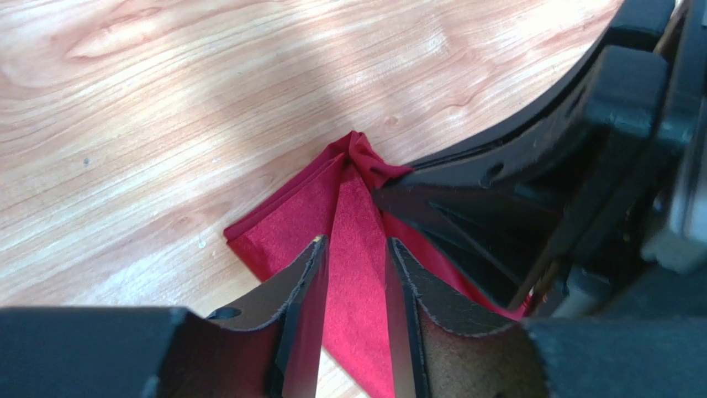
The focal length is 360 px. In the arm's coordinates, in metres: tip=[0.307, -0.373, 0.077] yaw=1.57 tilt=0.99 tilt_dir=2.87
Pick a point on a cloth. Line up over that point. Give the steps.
Cloth: pixel (322, 205)
Going straight down, the gripper lands at: (315, 240)
Offset right in the picture ~ 0.003 m
Offset up in the picture ~ 0.021 m
Picture right, in the arm's axes = (cos(yaw), sin(yaw)) = (cos(1.57), sin(1.57)) = (0.001, 1.000)
Picture up, in the arm's axes = (-sin(yaw), cos(yaw)) = (-1.000, 0.001)
Move = offset right * picture right + offset up * picture up = 0.003 * (0.001, 1.000) + 0.021 * (-1.000, 0.001) = (-0.021, 0.003) m
Target = tip + move = (0.307, -0.373) + (-0.021, 0.003) = (0.286, -0.370) m
Length of the move = sqrt((-0.021)**2 + 0.003**2) = 0.021 m
Already lined up (within 0.02 m)? 0.021 >= 0.02, so no
